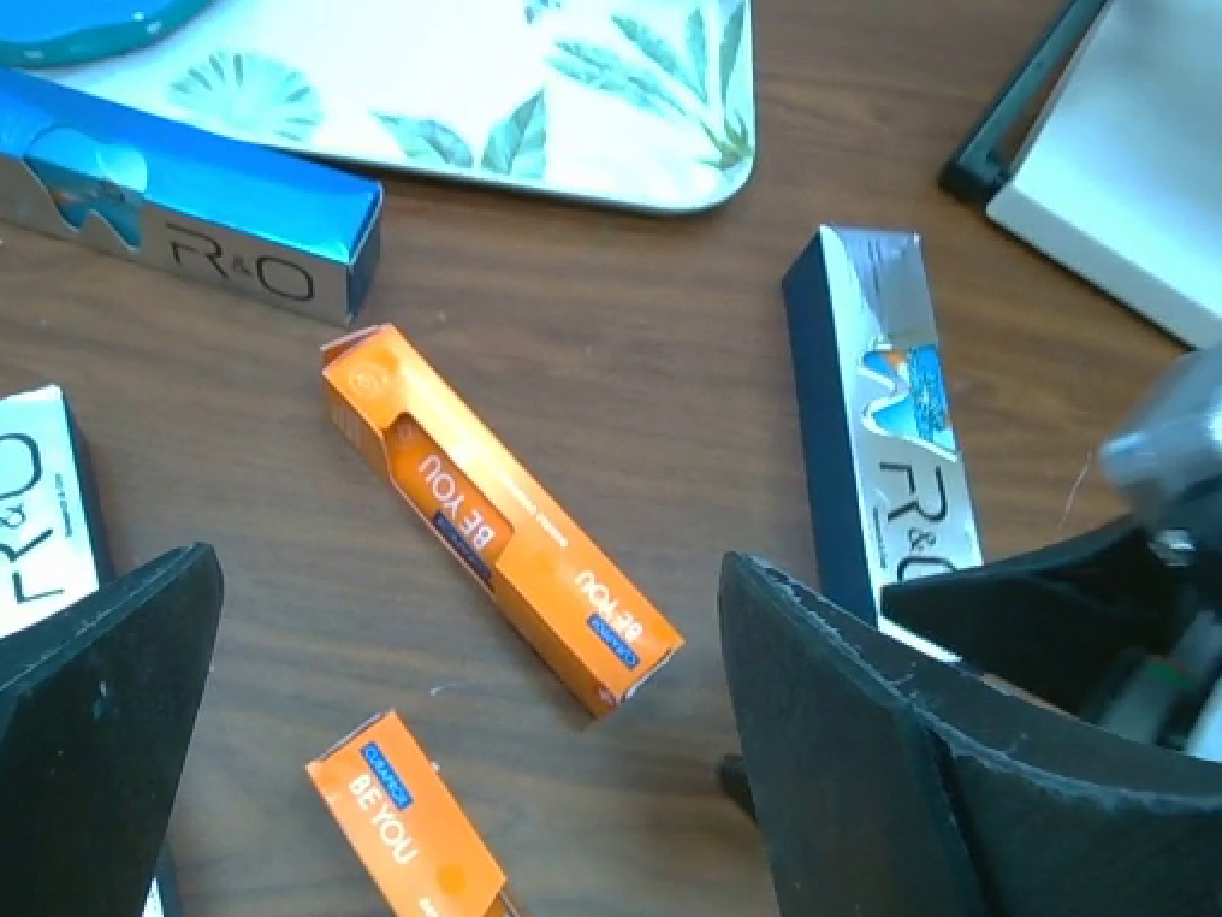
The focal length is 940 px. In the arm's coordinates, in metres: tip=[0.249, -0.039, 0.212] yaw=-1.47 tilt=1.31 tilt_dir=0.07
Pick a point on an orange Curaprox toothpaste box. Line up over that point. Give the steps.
Orange Curaprox toothpaste box: pixel (580, 612)
Spot straight below the gripper: (421, 735)
Offset right in the image ≈ 0.052 m
Offset up in the image ≈ 0.042 m
Image right, in the arm's axes = (cos(yaw), sin(yaw)) = (cos(-1.47), sin(-1.47)) = (0.101, -0.995)
Image up, in the arm's axes = (-sin(yaw), cos(yaw)) = (0.995, 0.101)
Move = offset right × image right + offset up × image up = 0.052 × (0.101, -0.995) + 0.042 × (0.995, 0.101) = (0.047, -0.047) m
New position = tip + move = (0.249, -0.039) + (0.047, -0.047) = (0.296, -0.086) m
Distance to move = √(0.047² + (-0.047)²) = 0.066 m
Lined up already (within 0.02 m)? 0.066 ≥ 0.02, so no
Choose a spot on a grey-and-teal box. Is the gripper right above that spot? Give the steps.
Grey-and-teal box: pixel (30, 150)
Spot straight below the gripper: (421, 735)
Offset right in the image ≈ -0.158 m
Offset up in the image ≈ 0.207 m
Image right, in the arm's axes = (cos(yaw), sin(yaw)) = (cos(-1.47), sin(-1.47)) = (0.101, -0.995)
Image up, in the arm's axes = (-sin(yaw), cos(yaw)) = (0.995, 0.101)
Move = offset right × image right + offset up × image up = -0.158 × (0.101, -0.995) + 0.207 × (0.995, 0.101) = (0.190, 0.178) m
New position = tip + move = (0.249, -0.039) + (0.190, 0.178) = (0.439, 0.139) m
Distance to move = √(0.190² + 0.178²) = 0.260 m
Lined up (within 0.02 m)? 0.260 ≥ 0.02, so no
